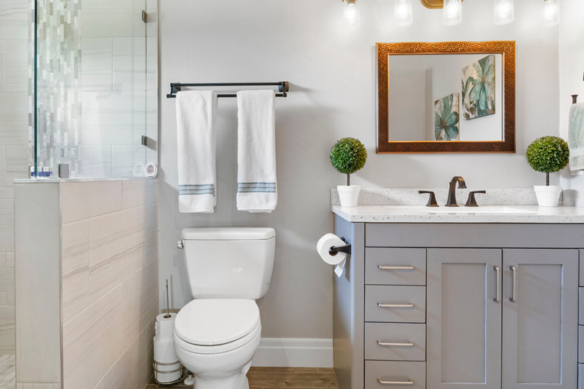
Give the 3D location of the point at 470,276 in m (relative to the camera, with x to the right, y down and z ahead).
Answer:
(0.71, 0.33, 1.66)

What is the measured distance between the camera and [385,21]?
6.96ft

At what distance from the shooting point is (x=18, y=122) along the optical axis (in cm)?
199

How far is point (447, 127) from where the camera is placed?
7.04ft

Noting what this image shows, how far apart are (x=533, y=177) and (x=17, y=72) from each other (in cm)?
279

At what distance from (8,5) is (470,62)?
2.48 metres

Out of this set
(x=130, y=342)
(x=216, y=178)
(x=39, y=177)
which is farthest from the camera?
(x=216, y=178)

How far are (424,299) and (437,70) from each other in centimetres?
120

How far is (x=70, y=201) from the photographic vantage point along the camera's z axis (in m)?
1.18

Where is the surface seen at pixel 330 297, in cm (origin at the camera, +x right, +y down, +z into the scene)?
(20, 56, 219)

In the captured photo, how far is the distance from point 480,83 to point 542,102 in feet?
1.13

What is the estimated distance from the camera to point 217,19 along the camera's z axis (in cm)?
208

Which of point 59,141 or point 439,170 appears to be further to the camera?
point 439,170

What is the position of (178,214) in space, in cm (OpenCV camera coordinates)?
(-62, 11, 213)

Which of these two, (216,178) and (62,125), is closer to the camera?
(62,125)

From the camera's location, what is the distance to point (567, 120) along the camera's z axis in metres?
2.14

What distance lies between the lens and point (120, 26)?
5.65ft

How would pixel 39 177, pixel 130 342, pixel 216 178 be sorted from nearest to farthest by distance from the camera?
pixel 39 177 → pixel 130 342 → pixel 216 178

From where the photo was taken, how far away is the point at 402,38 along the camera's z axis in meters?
2.13

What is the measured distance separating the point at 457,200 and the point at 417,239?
646mm

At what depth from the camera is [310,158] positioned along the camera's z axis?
83.9 inches

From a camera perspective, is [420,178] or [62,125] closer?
[62,125]

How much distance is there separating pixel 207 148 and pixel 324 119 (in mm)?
649
